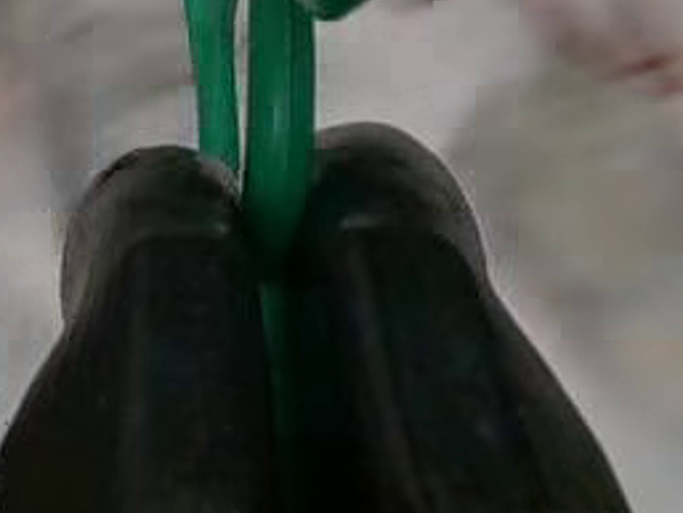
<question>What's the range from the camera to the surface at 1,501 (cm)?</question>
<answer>6.4cm</answer>
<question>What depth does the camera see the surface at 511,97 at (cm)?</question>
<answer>89.3cm</answer>
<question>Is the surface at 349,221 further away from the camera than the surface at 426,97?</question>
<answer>Nope</answer>
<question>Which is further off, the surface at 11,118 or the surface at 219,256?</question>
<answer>The surface at 11,118</answer>
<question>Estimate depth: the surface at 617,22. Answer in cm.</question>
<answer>92.5cm</answer>
